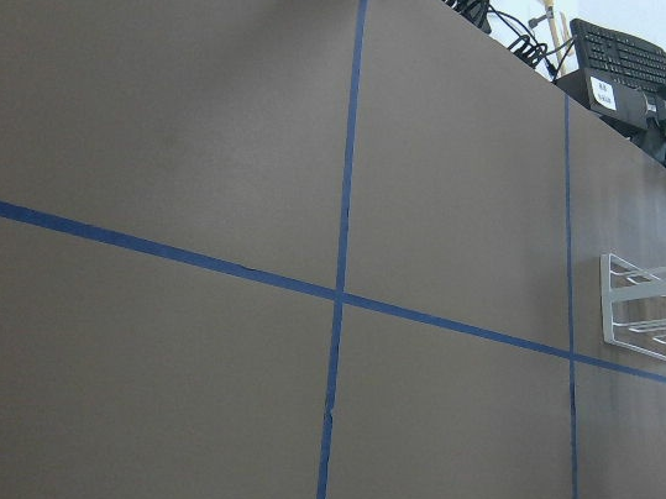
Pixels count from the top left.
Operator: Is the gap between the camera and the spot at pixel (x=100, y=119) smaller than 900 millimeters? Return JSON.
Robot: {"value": true}
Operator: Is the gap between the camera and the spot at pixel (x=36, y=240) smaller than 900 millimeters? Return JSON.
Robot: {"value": true}
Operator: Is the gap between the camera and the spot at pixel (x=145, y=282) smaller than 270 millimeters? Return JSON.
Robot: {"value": false}
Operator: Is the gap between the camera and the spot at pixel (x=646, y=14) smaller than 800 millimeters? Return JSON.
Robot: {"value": false}
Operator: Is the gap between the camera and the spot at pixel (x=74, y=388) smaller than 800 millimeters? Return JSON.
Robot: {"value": true}
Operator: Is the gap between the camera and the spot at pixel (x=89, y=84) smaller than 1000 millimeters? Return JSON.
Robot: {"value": true}
